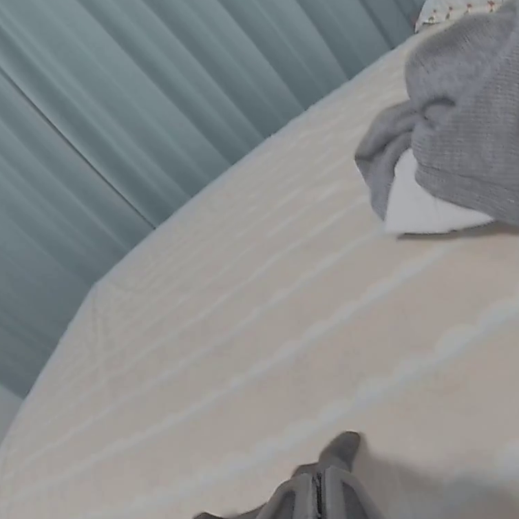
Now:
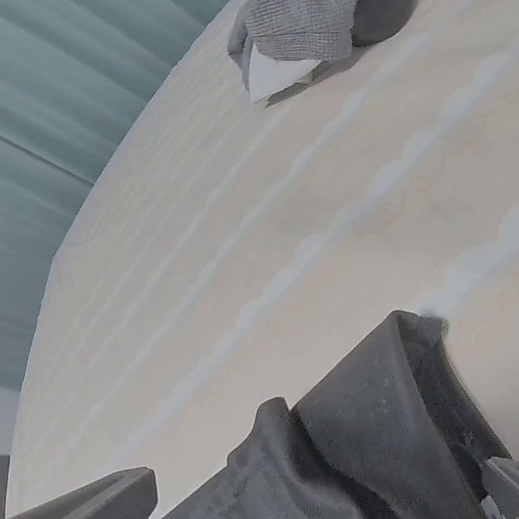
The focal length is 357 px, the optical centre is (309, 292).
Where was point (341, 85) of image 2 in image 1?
[512, 254]
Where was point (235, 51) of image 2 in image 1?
[364, 157]
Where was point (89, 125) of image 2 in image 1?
[166, 168]
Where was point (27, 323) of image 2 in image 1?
[48, 335]
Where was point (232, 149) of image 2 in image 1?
[347, 276]
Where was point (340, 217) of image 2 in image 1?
[517, 454]
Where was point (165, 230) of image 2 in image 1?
[240, 340]
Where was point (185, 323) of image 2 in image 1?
[257, 489]
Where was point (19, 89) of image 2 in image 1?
[109, 112]
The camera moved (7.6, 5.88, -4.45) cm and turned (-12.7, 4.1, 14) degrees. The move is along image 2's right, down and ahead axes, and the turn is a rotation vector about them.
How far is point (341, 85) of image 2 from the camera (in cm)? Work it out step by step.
In image 1: (512, 254)
Lens distortion: too large to triangulate
Estimated depth ≈ 25.2 cm
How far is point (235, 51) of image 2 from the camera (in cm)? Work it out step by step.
In image 1: (364, 157)
Lens distortion: too large to triangulate
Estimated depth ≈ 37.1 cm
